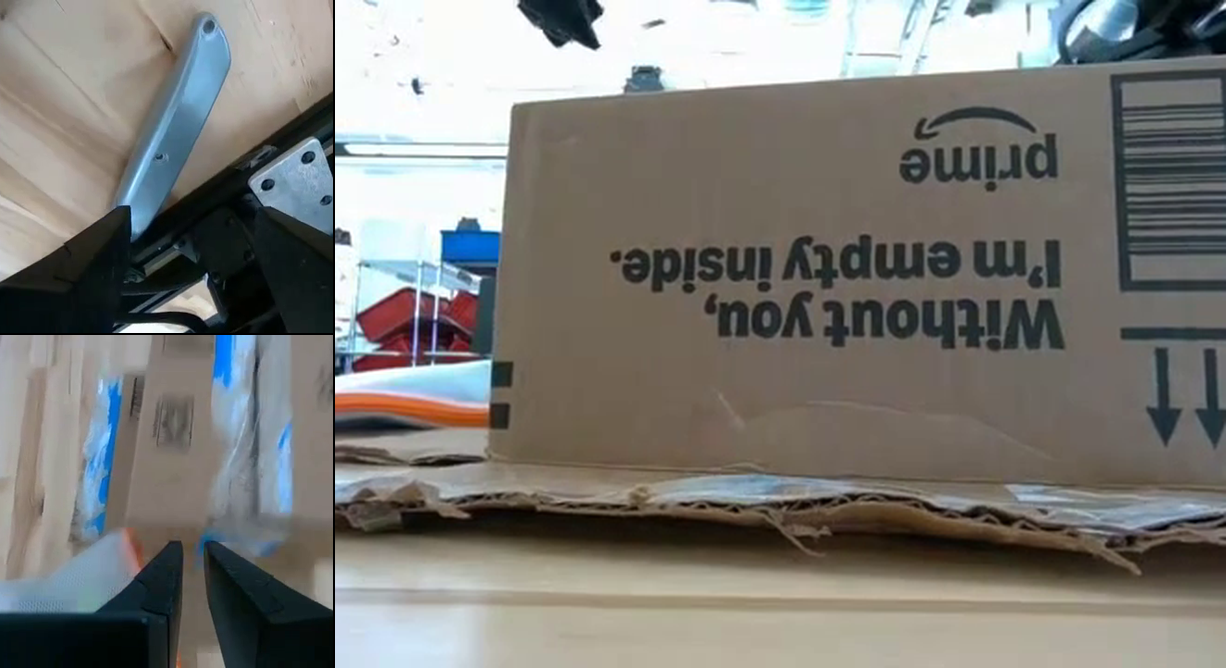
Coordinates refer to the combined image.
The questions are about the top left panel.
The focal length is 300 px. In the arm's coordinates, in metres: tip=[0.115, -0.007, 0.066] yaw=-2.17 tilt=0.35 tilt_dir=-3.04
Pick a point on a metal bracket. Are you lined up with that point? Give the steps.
Metal bracket: pixel (292, 180)
Where the gripper would land: (153, 122)
Error right in the image ≈ 0.091 m
Error up in the image ≈ -0.047 m
Image right, in the arm's axes = (cos(yaw), sin(yaw)) = (cos(-2.17), sin(-2.17)) = (-0.564, -0.826)
Image up, in the arm's axes = (-sin(yaw), cos(yaw)) = (0.826, -0.564)
Move = error right × image right + error up × image up = 0.091 × (-0.564, -0.826) + (-0.047) × (0.826, -0.564) = (-0.090, -0.049) m
New position = tip + move = (0.115, -0.007) + (-0.090, -0.049) = (0.025, -0.056) m
Distance to move = √((-0.090)² + (-0.049)²) = 0.102 m
Lined up (within 0.02 m)? 0.102 ≥ 0.02, so no
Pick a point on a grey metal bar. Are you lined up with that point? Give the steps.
Grey metal bar: pixel (177, 139)
Where the gripper would land: (153, 122)
Error right in the image ≈ 0.014 m
Error up in the image ≈ -0.011 m
Image right, in the arm's axes = (cos(yaw), sin(yaw)) = (cos(-2.17), sin(-2.17)) = (-0.564, -0.826)
Image up, in the arm's axes = (-sin(yaw), cos(yaw)) = (0.826, -0.564)
Move = error right × image right + error up × image up = 0.014 × (-0.564, -0.826) + (-0.011) × (0.826, -0.564) = (-0.017, -0.005) m
New position = tip + move = (0.115, -0.007) + (-0.017, -0.005) = (0.098, -0.012) m
Distance to move = √((-0.017)² + (-0.005)²) = 0.018 m
Lined up (within 0.02 m)? 0.018 < 0.02, so yes
